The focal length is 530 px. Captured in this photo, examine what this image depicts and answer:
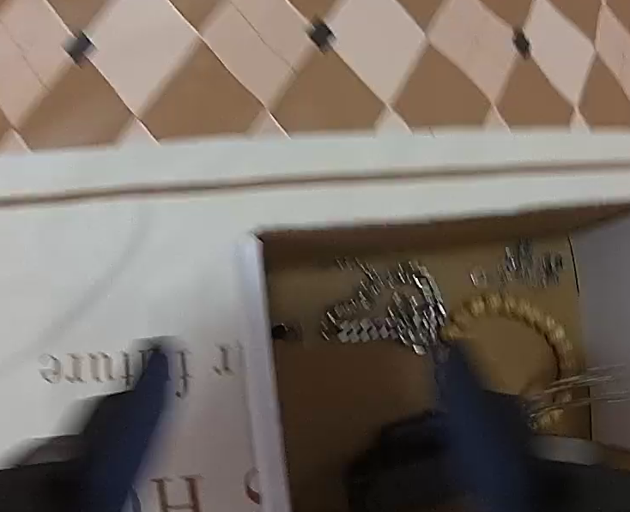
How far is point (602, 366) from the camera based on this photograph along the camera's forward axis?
23.7cm

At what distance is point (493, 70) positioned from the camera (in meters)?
0.264

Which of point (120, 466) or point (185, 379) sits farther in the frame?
point (185, 379)

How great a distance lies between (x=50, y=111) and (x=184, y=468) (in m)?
0.171

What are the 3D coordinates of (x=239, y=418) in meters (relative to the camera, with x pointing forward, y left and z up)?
(0.215, 0.032, -0.070)

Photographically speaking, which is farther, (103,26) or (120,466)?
(103,26)

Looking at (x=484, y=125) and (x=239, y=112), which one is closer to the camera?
(x=239, y=112)

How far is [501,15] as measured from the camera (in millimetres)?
272

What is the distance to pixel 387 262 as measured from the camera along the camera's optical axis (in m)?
0.234

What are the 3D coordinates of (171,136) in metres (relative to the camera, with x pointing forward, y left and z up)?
(0.225, 0.064, 0.053)

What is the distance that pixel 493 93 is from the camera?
0.859ft

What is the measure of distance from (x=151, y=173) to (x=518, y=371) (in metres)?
0.196

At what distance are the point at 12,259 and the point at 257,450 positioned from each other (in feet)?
0.456

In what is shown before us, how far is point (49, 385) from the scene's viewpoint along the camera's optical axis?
201mm

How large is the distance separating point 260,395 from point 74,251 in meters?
0.114

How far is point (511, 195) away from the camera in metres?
0.255

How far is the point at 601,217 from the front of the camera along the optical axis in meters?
0.215
